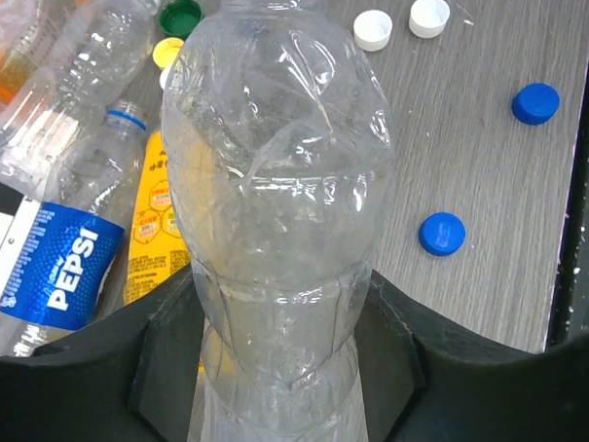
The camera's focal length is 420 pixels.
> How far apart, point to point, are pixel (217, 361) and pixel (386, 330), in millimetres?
46 millimetres.
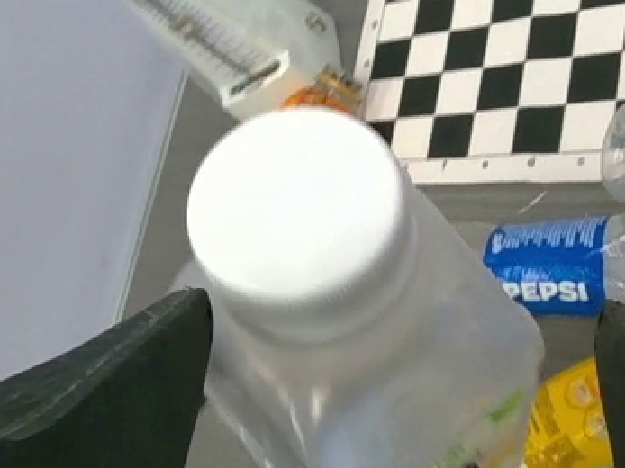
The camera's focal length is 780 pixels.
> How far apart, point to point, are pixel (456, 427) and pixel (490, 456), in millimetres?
41 millimetres.
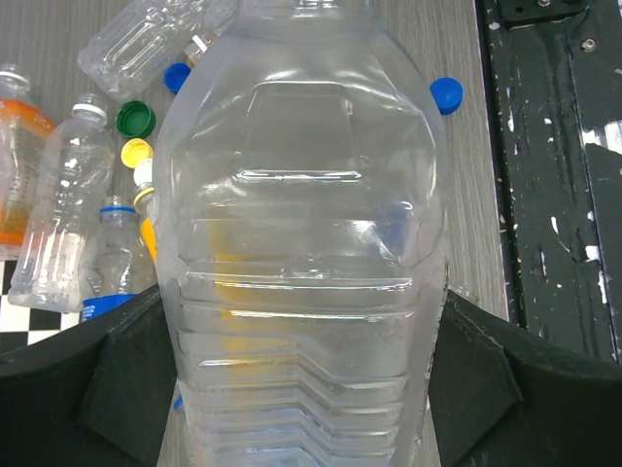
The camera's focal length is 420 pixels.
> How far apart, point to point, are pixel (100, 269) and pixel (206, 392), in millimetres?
283 millimetres.
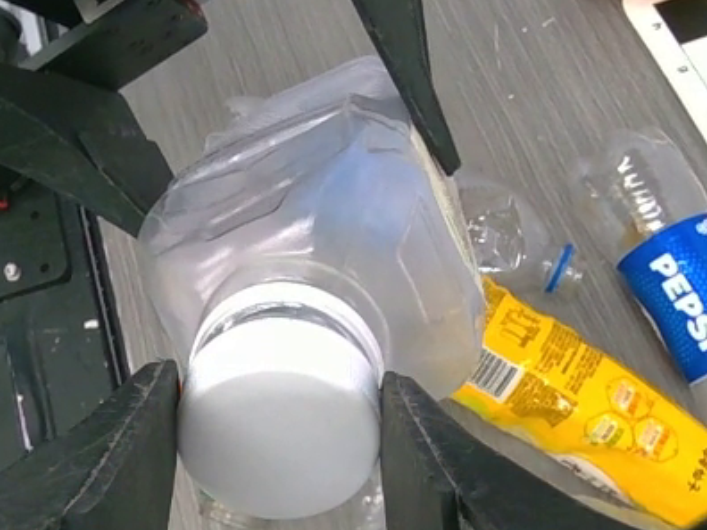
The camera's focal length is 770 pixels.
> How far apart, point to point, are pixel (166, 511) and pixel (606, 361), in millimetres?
301 millimetres.
